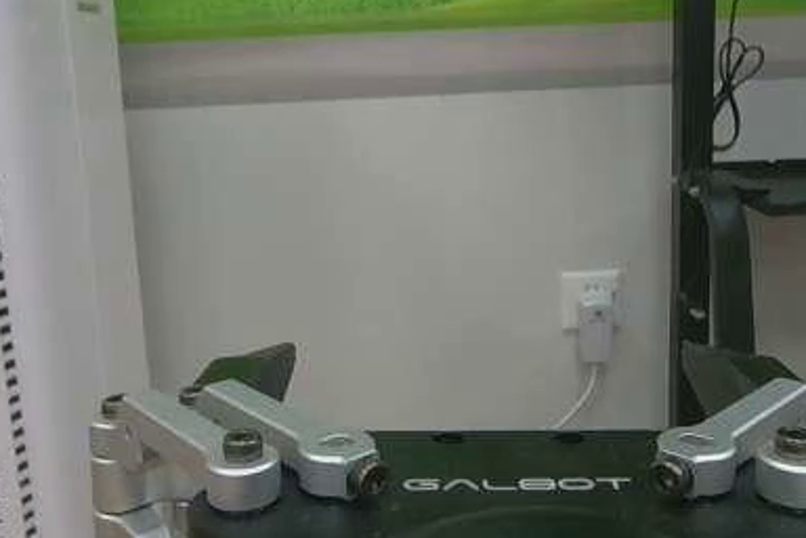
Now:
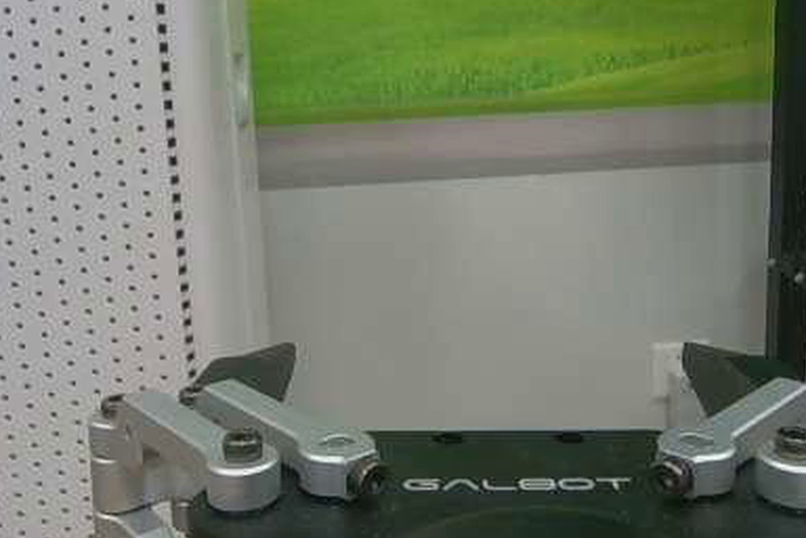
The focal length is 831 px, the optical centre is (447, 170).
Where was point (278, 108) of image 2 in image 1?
[164, 23]
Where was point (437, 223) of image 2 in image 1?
[334, 145]
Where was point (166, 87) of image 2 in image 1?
out of view
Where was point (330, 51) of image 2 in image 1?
out of view
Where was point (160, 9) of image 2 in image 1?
out of view
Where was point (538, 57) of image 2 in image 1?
out of view
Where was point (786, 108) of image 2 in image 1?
[683, 18]
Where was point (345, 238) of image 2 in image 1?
[238, 159]
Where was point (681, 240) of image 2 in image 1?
[588, 165]
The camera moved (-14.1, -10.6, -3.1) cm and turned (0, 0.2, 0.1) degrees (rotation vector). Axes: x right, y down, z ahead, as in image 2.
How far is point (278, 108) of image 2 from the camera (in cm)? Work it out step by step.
Match in image 1: (164, 23)
Lens distortion: small
Corrected for the turn = (164, 23) rotated by (0, -0.2, -0.1) degrees = (161, 23)
Disparity in x = 161 - 278 = -117 px
Pixels from centre = 161 - 447 = -286 px
Depth = (focal length × move right - pixels from centre × move ahead) / disparity = (831 × (-14.1) - (-286) × (-3.1)) / (-117) = (-11717.1 - 886.6) / (-117) = -12603.7 / (-117) = 107.7 cm
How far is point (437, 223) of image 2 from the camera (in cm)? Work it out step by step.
Match in image 1: (334, 145)
Lens distortion: small
Corrected for the turn = (334, 145) rotated by (0, -0.2, -0.1) degrees = (331, 145)
Disparity in x = 331 - 437 = -106 px
Pixels from centre = 331 - 447 = -116 px
Depth = (focal length × move right - pixels from centre × move ahead) / disparity = (831 × (-14.1) - (-116) × (-3.1)) / (-106) = (-11717.1 - 359.6) / (-106) = -12076.7 / (-106) = 113.9 cm
